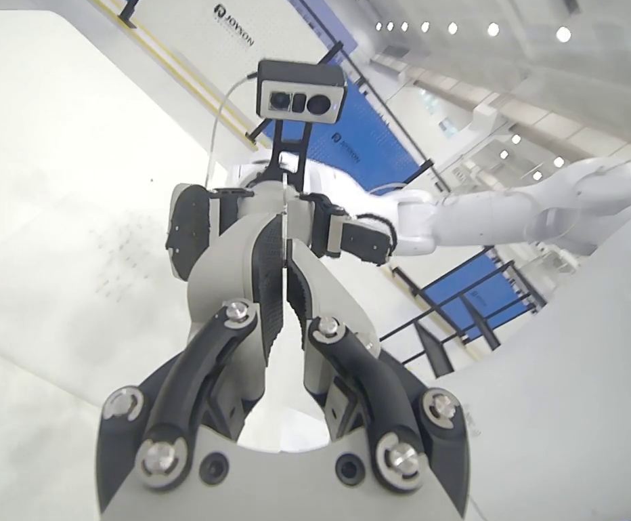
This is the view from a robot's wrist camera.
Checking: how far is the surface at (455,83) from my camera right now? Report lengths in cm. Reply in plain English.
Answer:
The surface at (455,83) sits 605.1 centimetres from the camera.
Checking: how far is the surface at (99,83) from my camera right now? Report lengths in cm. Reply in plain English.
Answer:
The surface at (99,83) sits 48.1 centimetres from the camera.
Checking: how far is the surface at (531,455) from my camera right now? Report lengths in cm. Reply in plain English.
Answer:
The surface at (531,455) sits 35.4 centimetres from the camera.
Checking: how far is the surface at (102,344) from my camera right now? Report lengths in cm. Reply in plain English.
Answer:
The surface at (102,344) sits 27.0 centimetres from the camera.
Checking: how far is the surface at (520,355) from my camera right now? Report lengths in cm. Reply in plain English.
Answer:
The surface at (520,355) sits 41.3 centimetres from the camera.
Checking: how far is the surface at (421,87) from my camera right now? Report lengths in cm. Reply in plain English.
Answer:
The surface at (421,87) sits 622.2 centimetres from the camera.
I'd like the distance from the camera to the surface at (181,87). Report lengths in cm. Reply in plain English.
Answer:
From where the picture was taken, the surface at (181,87) is about 262.8 centimetres away.
